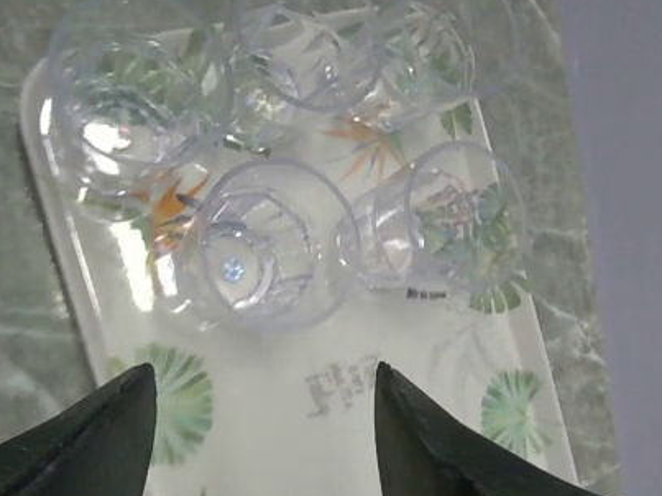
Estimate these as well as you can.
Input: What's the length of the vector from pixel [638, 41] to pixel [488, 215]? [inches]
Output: 6.9 in
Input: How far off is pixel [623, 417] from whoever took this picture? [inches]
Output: 21.1 in
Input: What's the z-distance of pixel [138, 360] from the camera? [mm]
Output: 357 mm
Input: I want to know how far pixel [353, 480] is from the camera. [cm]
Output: 40.8 cm
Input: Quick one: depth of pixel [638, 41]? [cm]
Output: 51.3 cm
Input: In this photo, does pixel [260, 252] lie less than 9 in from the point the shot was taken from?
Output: No
